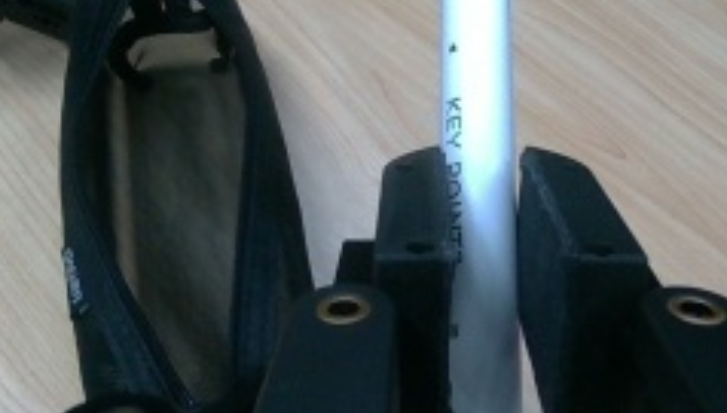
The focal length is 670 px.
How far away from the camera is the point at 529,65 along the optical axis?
358 millimetres

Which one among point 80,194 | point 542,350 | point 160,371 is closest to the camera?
point 542,350

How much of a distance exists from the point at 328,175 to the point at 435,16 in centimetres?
13.0

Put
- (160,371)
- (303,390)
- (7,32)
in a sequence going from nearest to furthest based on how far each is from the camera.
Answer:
(303,390)
(160,371)
(7,32)

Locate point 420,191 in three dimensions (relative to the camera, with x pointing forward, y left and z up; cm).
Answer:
(9.0, -0.8, 0.2)

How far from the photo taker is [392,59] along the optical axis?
1.170ft

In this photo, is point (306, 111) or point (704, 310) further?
point (306, 111)

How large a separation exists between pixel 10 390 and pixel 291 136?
6.05 inches

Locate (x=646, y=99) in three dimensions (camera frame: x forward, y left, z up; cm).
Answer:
(34.8, -15.4, 5.8)

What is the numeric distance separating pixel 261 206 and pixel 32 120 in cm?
17.1

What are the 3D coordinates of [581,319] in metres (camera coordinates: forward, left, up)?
(0.075, -0.025, -0.013)

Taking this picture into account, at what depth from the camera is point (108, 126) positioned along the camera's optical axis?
1.030ft

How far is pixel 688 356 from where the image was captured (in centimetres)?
6.3

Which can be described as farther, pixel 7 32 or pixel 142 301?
pixel 7 32

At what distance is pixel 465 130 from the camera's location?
10.3 cm

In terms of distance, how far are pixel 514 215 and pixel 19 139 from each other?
0.929 feet

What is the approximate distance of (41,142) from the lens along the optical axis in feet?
1.034

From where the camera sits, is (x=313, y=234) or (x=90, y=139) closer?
(x=90, y=139)

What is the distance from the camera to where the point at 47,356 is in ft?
0.850

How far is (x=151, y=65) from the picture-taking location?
13.55 inches

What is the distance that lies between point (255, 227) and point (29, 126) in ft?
0.567

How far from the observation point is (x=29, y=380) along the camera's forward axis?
0.254m
